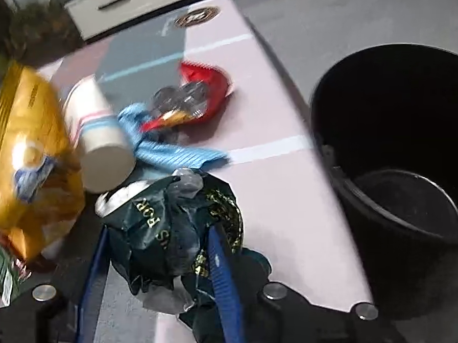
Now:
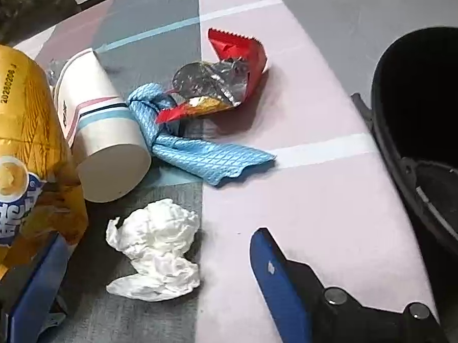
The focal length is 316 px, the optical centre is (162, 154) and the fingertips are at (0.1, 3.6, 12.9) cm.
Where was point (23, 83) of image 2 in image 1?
[43, 97]
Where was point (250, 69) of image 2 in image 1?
[213, 89]
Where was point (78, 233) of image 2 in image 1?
[76, 212]
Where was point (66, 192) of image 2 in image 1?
[69, 175]
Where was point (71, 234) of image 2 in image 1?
[70, 212]
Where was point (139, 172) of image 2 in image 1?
[126, 170]
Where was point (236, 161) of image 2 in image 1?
[197, 158]
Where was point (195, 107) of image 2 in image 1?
[168, 119]
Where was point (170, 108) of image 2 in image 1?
[150, 120]
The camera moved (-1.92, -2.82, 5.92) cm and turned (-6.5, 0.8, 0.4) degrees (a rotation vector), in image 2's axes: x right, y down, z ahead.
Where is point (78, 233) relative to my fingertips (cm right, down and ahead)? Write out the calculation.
In image 1: (76, 212)
Lens distortion: small
With the camera's turn undone = (76, 212) rotated by (6.5, -0.8, -0.4) degrees = (73, 176)
Parallax in y = 176 - 233 = -57 px
Pixels from centre = 176 - 154 = 22 px
Depth = (focal length * move down - pixels from centre * move ahead) / parallax = (316 * (-2.82) - 22 * 5.92) / (-57) = (-891.12 - 130.24) / (-57) = -1021.36 / (-57) = 17.9 cm
Right of the camera ~ -5.0 cm
Down from the camera ~ 4.7 cm
From the fingertips = (right, down, depth) - fingertips = (-5.0, 4.7, 17.9) - (0.1, 3.6, 12.9) = (-5.1, 1.1, 5.0) cm
Between the fingers? no
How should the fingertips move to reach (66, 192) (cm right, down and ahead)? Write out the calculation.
In image 1: (69, 175)
Lens distortion: small
With the camera's turn undone = (69, 175) rotated by (6.5, -0.8, -0.4) degrees = (64, 140)
Parallax in y = 140 - 192 = -52 px
Pixels from centre = 140 - 154 = -14 px
Depth = (focal length * move down - pixels from centre * move ahead) / parallax = (316 * (-2.82) - (-14) * 5.92) / (-52) = (-891.12 - (-82.88)) / (-52) = -808.24 / (-52) = 15.5 cm
Right of the camera ~ -4.9 cm
Down from the camera ~ 2.0 cm
From the fingertips = (right, down, depth) - fingertips = (-4.9, 2.0, 15.5) - (0.1, 3.6, 12.9) = (-5.0, -1.6, 2.6) cm
Between the fingers? no
